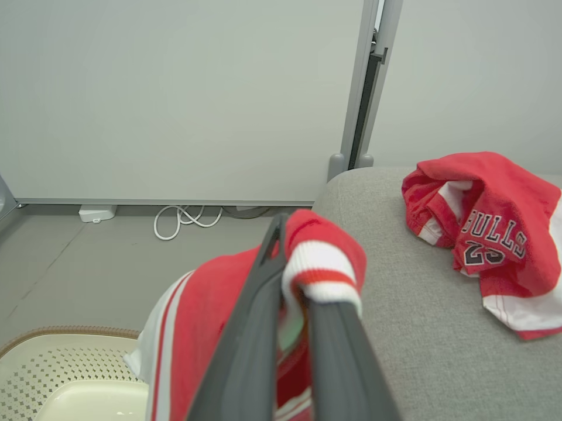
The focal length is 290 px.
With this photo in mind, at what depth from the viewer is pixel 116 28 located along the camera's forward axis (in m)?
0.57

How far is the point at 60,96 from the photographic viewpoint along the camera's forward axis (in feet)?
2.14

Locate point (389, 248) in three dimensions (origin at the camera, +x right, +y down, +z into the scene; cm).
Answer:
(12.2, 4.4, 31.8)

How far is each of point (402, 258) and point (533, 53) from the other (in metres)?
0.64

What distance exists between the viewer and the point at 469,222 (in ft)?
0.79

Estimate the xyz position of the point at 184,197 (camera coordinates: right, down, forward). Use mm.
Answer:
(-276, -38, 832)

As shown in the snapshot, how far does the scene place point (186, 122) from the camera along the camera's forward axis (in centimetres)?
69.4

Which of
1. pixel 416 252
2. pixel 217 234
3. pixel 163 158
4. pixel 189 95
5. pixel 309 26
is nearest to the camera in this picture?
pixel 416 252

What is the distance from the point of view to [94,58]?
0.60 meters

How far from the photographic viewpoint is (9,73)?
0.62 meters

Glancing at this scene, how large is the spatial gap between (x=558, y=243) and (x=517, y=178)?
0.220 ft

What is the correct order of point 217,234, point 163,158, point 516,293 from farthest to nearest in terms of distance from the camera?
1. point 217,234
2. point 163,158
3. point 516,293

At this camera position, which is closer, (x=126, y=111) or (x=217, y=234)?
(x=126, y=111)

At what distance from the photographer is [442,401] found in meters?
0.20

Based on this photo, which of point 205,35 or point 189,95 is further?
point 189,95

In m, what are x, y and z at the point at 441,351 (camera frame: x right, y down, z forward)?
(0.130, 0.115, 0.222)

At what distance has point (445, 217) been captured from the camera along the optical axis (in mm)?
278

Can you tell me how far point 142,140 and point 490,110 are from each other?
2.827 feet

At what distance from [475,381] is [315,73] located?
60.8cm

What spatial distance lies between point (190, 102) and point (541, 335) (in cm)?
70.8

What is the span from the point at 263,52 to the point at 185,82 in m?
0.18

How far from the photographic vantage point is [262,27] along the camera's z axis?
1.863 ft

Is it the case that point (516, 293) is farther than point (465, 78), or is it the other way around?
point (465, 78)
